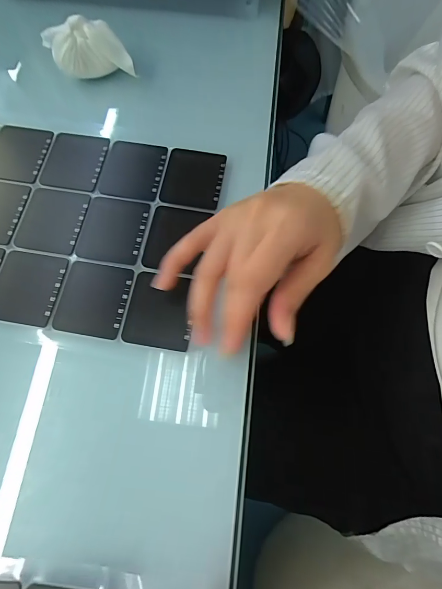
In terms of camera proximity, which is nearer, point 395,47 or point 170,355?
point 170,355

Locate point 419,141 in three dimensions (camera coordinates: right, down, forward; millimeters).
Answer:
(165, -128, 266)

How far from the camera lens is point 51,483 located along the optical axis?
20.4cm

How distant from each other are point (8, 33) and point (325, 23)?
0.602 m

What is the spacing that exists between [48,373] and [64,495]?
7.9 cm

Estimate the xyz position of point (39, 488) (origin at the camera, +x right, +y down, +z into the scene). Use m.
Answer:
(-0.115, 0.124, 0.203)

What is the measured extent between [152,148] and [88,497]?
27.2cm

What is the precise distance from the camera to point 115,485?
199mm

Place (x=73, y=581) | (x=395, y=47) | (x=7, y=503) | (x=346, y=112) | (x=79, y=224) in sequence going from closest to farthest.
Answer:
(x=73, y=581) < (x=7, y=503) < (x=79, y=224) < (x=346, y=112) < (x=395, y=47)

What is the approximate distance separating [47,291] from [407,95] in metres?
0.339

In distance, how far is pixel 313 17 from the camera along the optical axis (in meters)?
0.633

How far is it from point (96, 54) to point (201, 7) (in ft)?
0.430

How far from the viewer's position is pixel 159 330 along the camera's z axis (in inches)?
9.24

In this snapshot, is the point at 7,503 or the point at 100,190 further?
the point at 100,190

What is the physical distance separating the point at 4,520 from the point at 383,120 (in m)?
0.386

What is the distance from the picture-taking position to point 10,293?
0.243 m

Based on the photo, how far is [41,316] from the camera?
0.236 meters

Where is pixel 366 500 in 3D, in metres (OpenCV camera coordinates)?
(0.148, 0.210, 0.326)

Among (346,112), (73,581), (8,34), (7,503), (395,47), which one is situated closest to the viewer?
(73,581)

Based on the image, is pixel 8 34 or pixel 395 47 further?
pixel 395 47

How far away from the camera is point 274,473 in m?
0.347

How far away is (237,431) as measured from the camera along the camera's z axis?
0.200 meters

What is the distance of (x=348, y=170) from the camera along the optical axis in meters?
0.208
